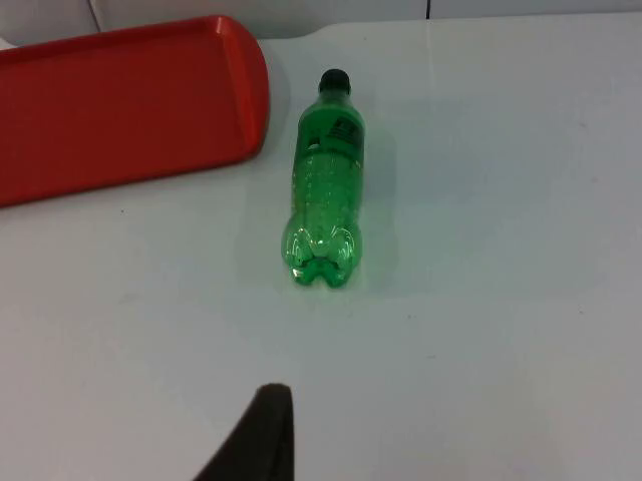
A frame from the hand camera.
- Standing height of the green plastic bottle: 60 millimetres.
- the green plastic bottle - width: 57 millimetres.
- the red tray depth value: 649 millimetres.
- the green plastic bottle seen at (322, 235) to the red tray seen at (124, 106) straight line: 319 millimetres.
